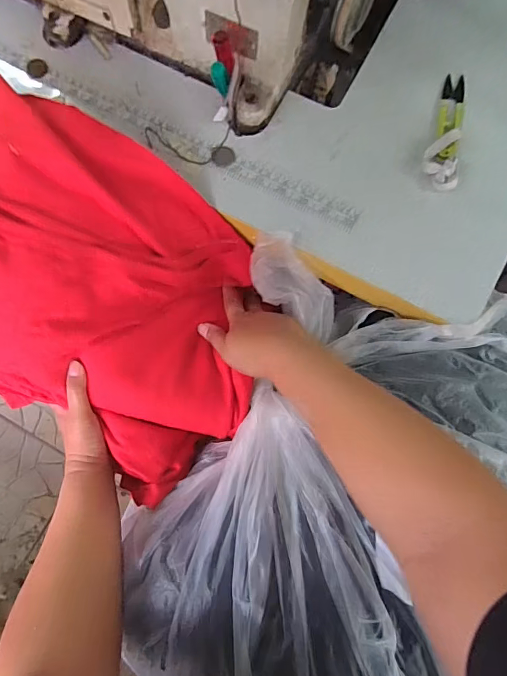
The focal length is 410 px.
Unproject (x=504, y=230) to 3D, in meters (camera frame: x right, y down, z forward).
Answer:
(0.240, -0.099, 0.447)

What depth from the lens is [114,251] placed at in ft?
1.272

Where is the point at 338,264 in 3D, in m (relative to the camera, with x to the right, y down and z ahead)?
(0.079, -0.068, 0.430)

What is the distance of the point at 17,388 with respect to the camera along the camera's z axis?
417 millimetres

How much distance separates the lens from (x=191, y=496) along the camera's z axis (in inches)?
14.74

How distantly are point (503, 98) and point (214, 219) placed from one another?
0.323 m

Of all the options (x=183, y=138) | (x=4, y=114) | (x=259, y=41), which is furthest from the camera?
(x=183, y=138)

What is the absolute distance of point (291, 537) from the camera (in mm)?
332

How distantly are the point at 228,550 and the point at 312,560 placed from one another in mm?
69

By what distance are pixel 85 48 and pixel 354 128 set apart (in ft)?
0.998

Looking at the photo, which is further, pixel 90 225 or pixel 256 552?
pixel 90 225

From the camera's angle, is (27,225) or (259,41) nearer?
(27,225)

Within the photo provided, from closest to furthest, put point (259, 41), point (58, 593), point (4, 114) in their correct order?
point (58, 593)
point (4, 114)
point (259, 41)

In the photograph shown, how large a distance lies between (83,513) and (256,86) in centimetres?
45.3

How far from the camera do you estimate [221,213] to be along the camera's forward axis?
438mm

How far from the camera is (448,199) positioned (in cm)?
45.0

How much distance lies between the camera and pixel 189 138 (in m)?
0.457

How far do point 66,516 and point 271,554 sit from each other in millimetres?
190

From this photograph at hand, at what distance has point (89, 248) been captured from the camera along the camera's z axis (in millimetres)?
371

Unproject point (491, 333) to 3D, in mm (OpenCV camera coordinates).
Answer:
(234, 0, 445)

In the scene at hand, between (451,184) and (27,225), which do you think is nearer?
(27,225)

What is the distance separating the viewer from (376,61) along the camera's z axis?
0.495m

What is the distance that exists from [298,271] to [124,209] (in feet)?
0.585
